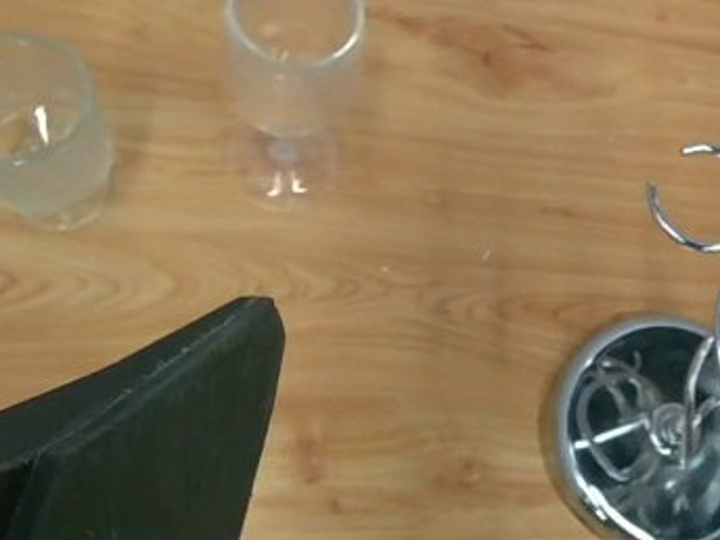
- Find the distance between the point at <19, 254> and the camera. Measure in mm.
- The camera is 543 millimeters from the point at <19, 254>.
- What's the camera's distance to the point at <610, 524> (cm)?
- I'd estimate 51.2 centimeters.
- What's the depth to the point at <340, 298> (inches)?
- The point at <340, 298> sits about 21.8 inches away.
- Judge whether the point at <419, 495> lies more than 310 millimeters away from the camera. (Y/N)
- Y
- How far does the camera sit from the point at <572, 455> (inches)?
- I'd estimate 20.4 inches.
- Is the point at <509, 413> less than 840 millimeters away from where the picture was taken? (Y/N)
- Y
